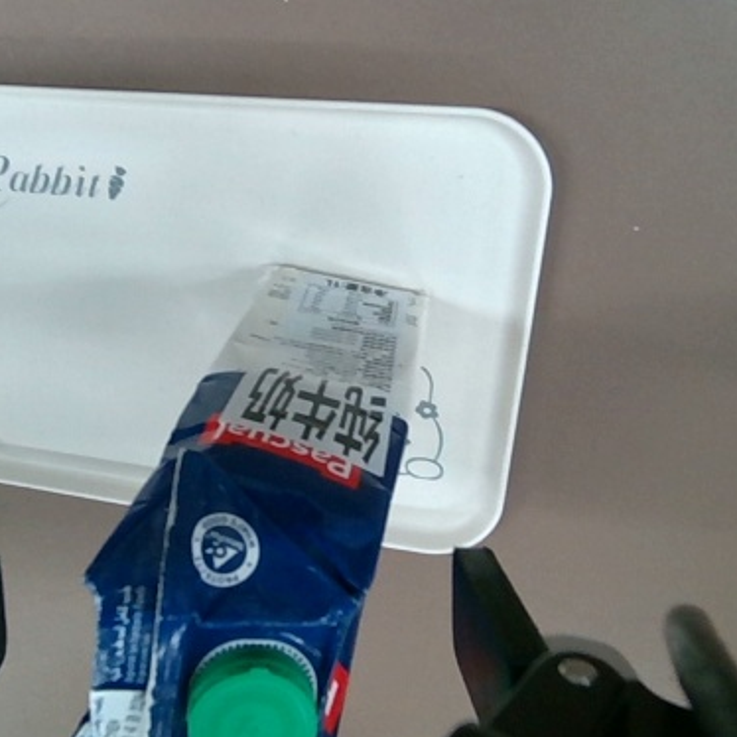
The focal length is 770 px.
How far are the pincers' tips from the green cap near (255, 700) in cm?

3.0 cm

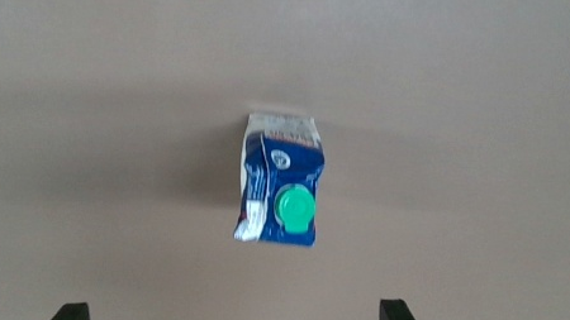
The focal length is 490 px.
How far are the pincers' tips from the green cap near (294, 199) in cm?

22.9 cm

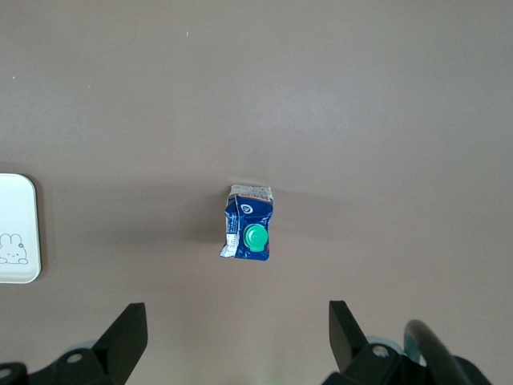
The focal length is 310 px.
How far are the pincers' tips from the green cap near (255, 233) in cm?

25.4 cm

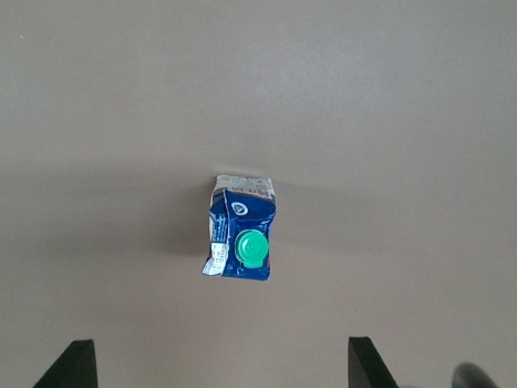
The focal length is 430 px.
How far are the pincers' tips from the green cap near (251, 243) in cm?

25.4 cm

